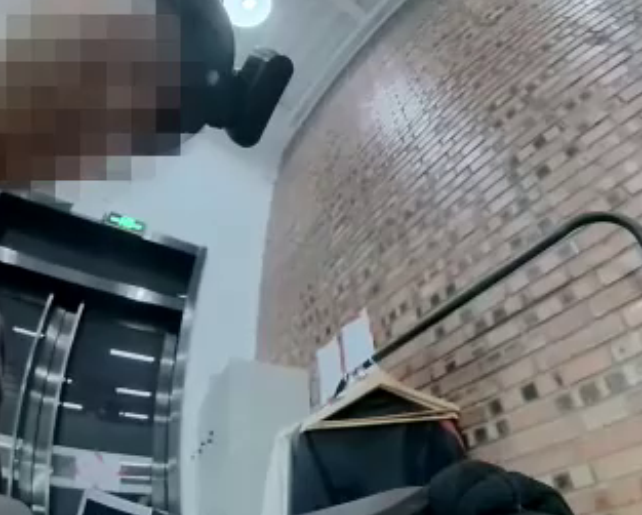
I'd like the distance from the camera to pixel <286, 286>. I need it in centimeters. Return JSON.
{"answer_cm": 239.3}
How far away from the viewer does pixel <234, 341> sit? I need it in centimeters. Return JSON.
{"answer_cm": 255.0}
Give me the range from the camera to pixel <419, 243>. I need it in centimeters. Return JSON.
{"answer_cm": 121.7}
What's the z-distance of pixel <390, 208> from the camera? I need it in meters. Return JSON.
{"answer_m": 1.506}
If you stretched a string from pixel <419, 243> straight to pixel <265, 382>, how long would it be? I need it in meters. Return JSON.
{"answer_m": 1.008}
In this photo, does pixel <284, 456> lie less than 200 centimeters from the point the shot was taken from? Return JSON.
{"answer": true}
